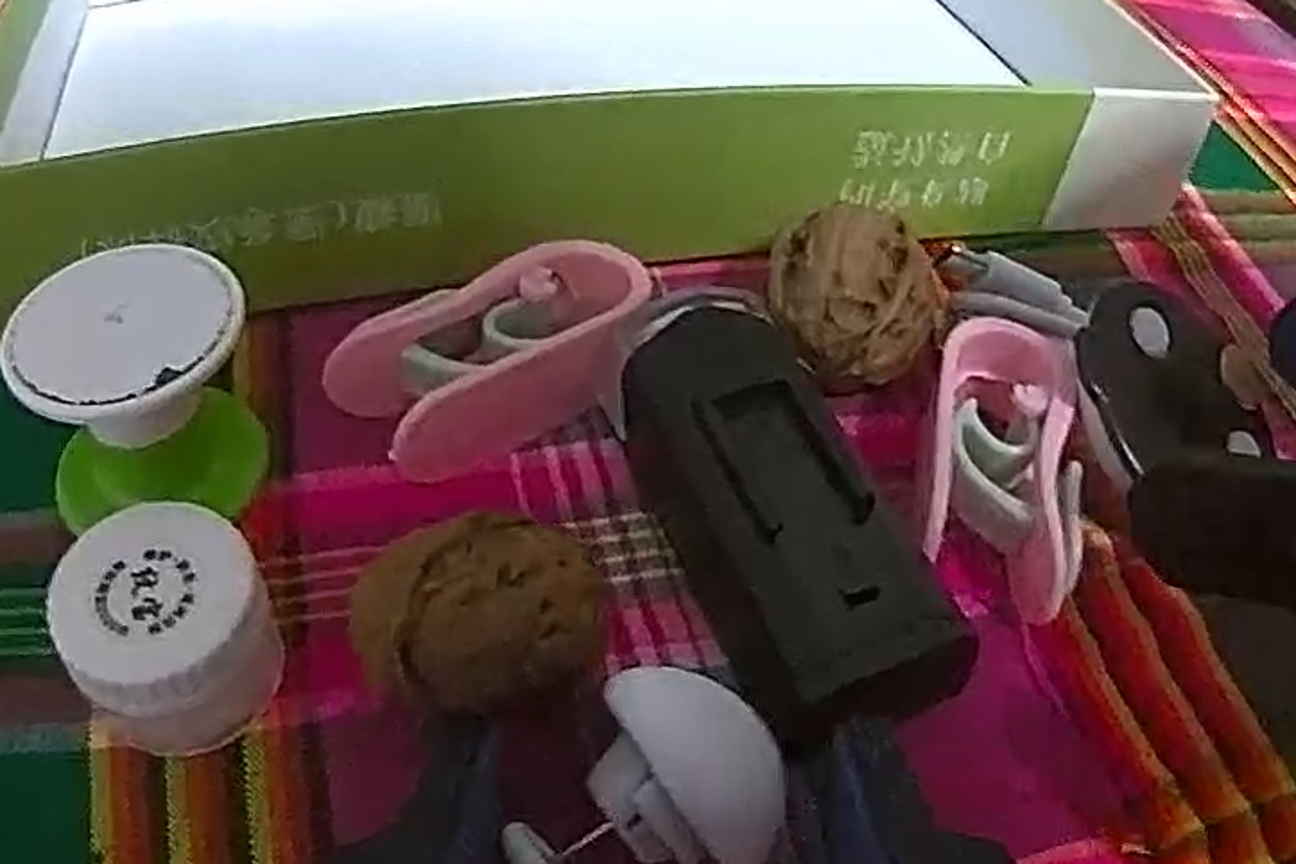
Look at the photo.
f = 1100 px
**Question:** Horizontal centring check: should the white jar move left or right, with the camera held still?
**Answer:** Right

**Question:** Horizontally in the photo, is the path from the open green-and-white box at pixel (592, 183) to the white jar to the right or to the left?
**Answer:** Left

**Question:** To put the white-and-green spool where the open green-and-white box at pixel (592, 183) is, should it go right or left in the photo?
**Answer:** Right

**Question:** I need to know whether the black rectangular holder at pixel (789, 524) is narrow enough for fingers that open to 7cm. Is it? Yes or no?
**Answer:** Yes

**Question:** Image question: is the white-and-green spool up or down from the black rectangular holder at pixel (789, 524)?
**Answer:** Up

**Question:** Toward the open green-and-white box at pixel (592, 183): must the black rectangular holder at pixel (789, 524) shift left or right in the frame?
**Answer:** Left

